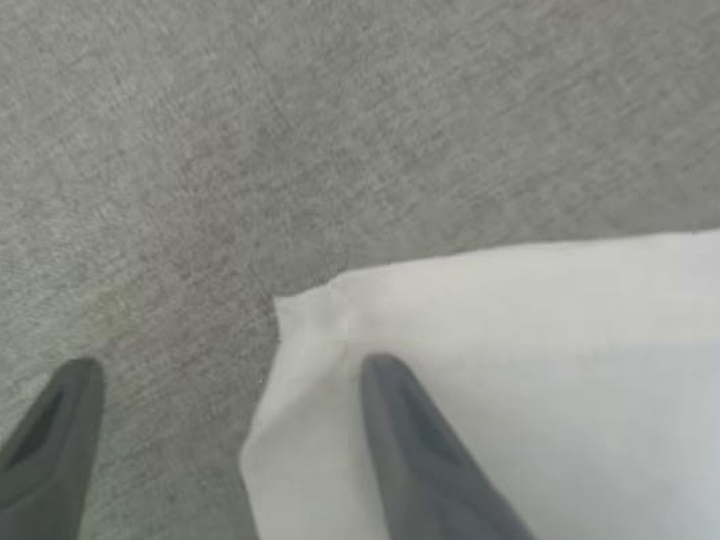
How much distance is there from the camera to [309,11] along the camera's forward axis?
124mm

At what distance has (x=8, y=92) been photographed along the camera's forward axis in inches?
4.73

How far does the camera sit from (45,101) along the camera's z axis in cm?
11.9

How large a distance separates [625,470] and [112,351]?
8.1cm

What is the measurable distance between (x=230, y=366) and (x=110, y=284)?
0.026 m

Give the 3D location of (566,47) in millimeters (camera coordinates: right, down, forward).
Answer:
(34, -37, 121)

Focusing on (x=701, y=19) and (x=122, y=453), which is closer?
(x=122, y=453)

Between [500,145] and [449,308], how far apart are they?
30 millimetres

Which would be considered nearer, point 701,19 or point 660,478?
point 660,478

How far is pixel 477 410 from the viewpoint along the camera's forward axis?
4.07 inches

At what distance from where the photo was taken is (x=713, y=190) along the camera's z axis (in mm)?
114

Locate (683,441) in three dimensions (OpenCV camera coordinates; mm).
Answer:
(46, 25, 99)

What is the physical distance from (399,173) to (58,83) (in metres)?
0.066

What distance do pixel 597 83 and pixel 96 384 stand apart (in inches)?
3.75

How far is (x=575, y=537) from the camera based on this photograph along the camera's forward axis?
0.097 metres

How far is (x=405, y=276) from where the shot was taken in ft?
0.355

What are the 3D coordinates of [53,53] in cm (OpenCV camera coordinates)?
(-5.8, -4.2, 12.3)

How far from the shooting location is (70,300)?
0.353ft

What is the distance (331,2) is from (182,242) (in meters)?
0.052

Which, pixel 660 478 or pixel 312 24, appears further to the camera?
pixel 312 24

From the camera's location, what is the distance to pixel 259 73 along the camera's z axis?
12.0 centimetres
